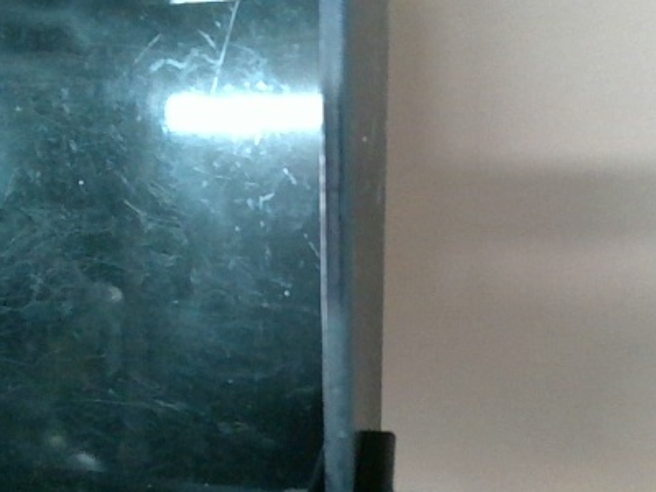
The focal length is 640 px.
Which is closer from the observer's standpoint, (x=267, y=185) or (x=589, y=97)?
(x=267, y=185)

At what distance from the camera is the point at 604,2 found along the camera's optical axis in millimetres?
234

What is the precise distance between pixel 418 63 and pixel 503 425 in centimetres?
16.2

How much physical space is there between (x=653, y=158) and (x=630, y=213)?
24 millimetres

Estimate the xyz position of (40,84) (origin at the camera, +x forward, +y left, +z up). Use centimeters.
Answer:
(22.8, 9.7, 5.5)

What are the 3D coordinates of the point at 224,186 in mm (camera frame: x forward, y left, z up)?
(221, 34, 20)

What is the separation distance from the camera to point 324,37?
0.322ft

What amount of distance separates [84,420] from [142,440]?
22 mm

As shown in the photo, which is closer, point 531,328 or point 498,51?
point 498,51

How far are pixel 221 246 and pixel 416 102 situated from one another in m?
0.10

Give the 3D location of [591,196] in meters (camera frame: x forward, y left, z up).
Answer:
(0.251, -0.108, 0.020)

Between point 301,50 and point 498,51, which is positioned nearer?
point 301,50

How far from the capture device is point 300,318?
223 mm

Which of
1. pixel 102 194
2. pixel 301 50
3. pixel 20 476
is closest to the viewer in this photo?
pixel 301 50

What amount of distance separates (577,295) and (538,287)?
17mm

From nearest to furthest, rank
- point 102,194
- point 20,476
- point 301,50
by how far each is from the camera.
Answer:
point 301,50 → point 102,194 → point 20,476

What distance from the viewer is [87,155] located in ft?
0.75

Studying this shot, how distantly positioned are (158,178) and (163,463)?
10.2 cm

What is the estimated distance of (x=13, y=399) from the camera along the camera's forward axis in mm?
247

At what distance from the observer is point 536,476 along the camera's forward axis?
0.28 m

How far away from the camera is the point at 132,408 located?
0.783 feet

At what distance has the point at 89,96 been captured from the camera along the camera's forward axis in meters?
0.23

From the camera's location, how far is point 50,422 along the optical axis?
0.805ft
